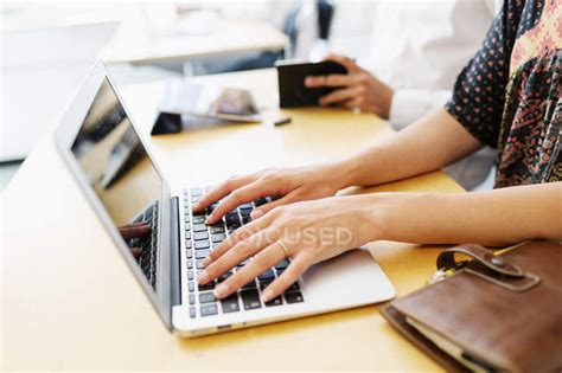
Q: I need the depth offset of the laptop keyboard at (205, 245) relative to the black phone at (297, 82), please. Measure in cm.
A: -39.7
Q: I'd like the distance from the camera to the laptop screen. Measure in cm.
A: 72.4
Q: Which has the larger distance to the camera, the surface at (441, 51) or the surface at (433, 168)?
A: surface at (441, 51)
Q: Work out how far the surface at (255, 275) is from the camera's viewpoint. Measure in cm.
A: 68.2
